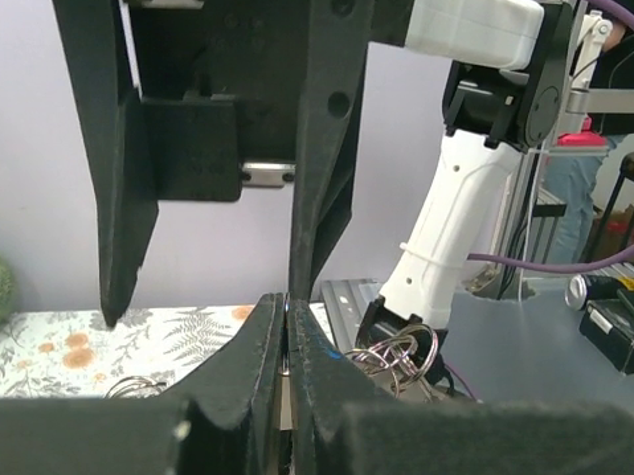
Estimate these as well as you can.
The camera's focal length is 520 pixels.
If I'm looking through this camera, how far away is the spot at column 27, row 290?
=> Approximately 77.4 centimeters.
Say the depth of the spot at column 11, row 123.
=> Estimated at 66.7 centimeters.
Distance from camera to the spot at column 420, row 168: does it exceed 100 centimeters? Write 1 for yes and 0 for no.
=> 0
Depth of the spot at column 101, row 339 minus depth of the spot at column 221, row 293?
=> Looks like -12.8 centimeters.
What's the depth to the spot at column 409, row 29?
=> It's roughly 33.7 centimeters from the lens.
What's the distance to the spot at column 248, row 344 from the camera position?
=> Around 10.2 centimeters.
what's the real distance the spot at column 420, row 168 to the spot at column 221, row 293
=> The distance is about 36.7 centimeters.
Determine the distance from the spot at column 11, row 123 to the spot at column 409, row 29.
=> I get 57.1 centimeters.
